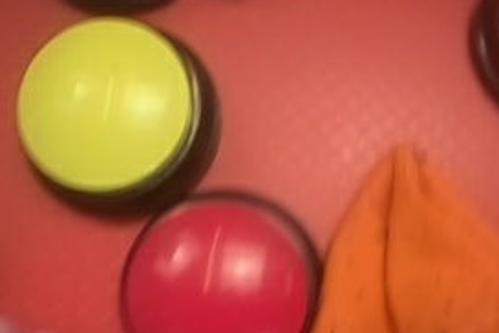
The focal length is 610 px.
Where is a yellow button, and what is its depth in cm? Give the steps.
Pixel: (106, 107)
Edges: (17, 106), (196, 106)
Apparent size = 196 - 17 = 179 px
True size ~ 7.3 cm
Depth = focal length * true size / apparent size = 610 * 7.3 / 179 = 24.9 cm
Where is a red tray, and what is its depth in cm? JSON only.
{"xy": [339, 64], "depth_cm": 28.2}
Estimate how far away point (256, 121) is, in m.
0.275
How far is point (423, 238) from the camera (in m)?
0.238
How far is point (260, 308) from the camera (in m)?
0.233
